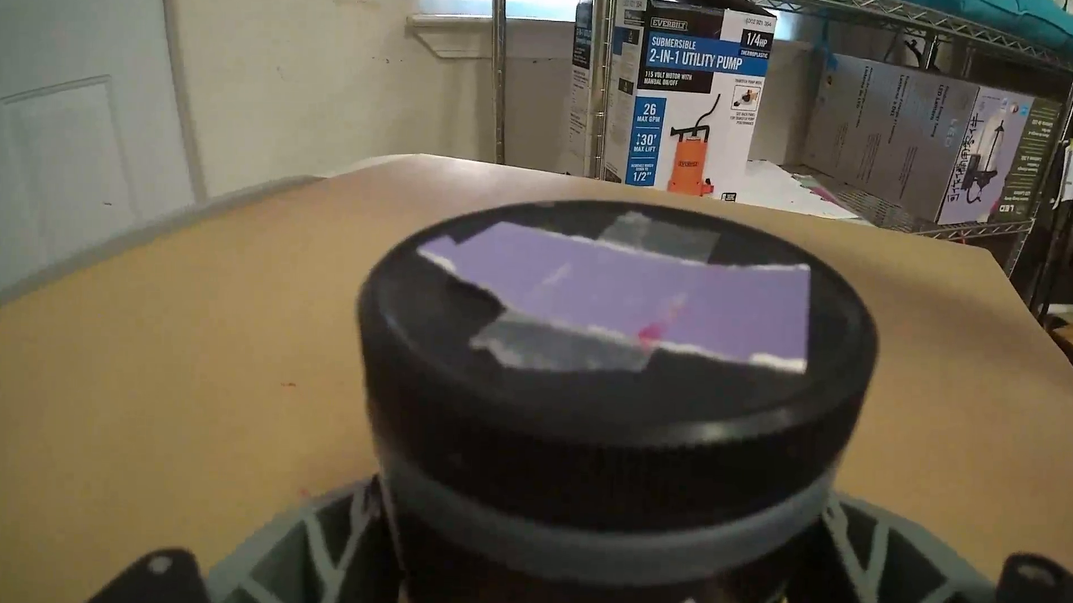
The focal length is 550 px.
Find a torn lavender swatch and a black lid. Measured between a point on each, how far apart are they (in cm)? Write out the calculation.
Torn lavender swatch: pixel (743, 315), depth ≈ 7.1 cm
Black lid: pixel (677, 442), depth ≈ 5.3 cm
Offset across the image ≈ 1.7 cm
Depth offset = 7.1 − 5.3 = 1.8 cm
Straight-line distance = √(offset across the image² + depth offset²) = √(1.7² + 1.8²) = 2.5 cm
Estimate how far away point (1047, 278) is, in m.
1.391
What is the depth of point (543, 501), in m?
0.056
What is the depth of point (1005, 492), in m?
0.157
